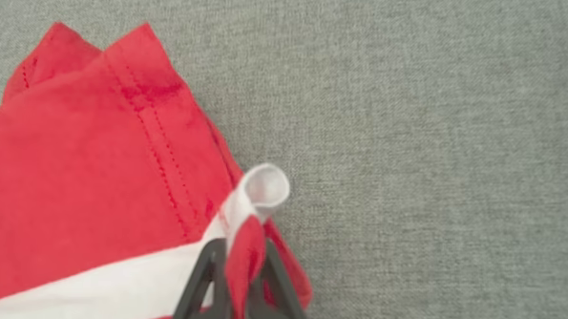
- which is deeper pixel column 58, row 296 or pixel column 473, row 133
Options: pixel column 473, row 133 | pixel column 58, row 296
- pixel column 473, row 133
- which is deeper pixel column 34, row 159 or pixel column 567, row 41
Options: pixel column 34, row 159 | pixel column 567, row 41
- pixel column 567, row 41
- What's the z-distance of pixel column 310, row 176 from the camera?
Options: 0.279 meters | 0.156 meters
- 0.156 meters
- Could you work out the distance between pixel column 58, row 296 and pixel column 567, row 41?
Options: 0.178 meters | 0.114 meters
- 0.178 meters
- Range to pixel column 460, row 30?
Options: 0.177 meters | 0.044 meters | 0.089 meters | 0.352 meters
- 0.177 meters
- Find the real distance, not the image one, between pixel column 460, row 30 and pixel column 310, row 176.
Options: 0.074 meters | 0.110 meters
- 0.074 meters
- Find the distance between pixel column 440, row 43 and the camera.
Options: 0.175 meters | 0.112 meters
- 0.175 meters
- I'd like to know the distance between pixel column 440, row 43 and pixel column 473, row 133.
Options: 0.014 meters | 0.037 meters | 0.023 meters
- 0.037 meters
